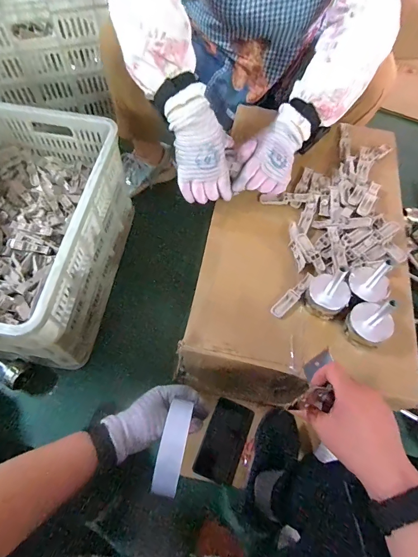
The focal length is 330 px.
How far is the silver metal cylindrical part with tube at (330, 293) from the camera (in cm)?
50.2
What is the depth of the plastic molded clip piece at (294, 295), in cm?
54.3
